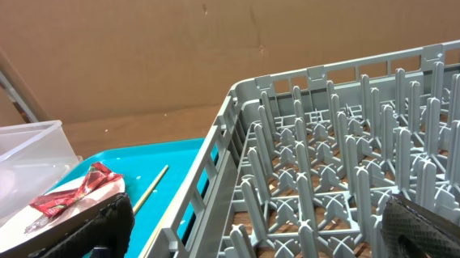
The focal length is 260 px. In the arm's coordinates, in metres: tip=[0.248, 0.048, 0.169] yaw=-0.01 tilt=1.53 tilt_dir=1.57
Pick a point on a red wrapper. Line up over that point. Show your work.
Red wrapper: pixel (51, 204)
Going straight down, the gripper lands: below the picture
Offset right in the picture: about -0.284 m
Offset up in the picture: about 0.164 m
Picture right, in the arm's axes = (cos(yaw), sin(yaw)) = (cos(-0.01), sin(-0.01)) = (1.000, -0.010)
Picture up, in the arm's axes = (-sin(yaw), cos(yaw)) = (0.010, 1.000)
Move = offset right * picture right + offset up * picture up = -0.284 * (1.000, -0.010) + 0.164 * (0.010, 1.000) = (-0.282, 0.167) m
New position = tip + move = (0.248, 0.048) + (-0.282, 0.167) = (-0.034, 0.215) m
Distance to move = sqrt((-0.282)^2 + 0.167^2) = 0.328 m
Already lined up (within 0.02 m)? 0.328 >= 0.02, so no
